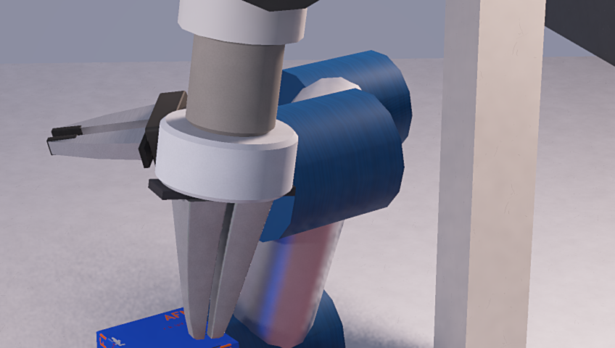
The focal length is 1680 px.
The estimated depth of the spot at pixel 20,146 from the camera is 4.89 metres.
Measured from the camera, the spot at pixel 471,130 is 3.01 metres away.
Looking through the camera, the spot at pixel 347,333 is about 3.73 metres away.
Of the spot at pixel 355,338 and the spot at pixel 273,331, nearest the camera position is the spot at pixel 273,331.
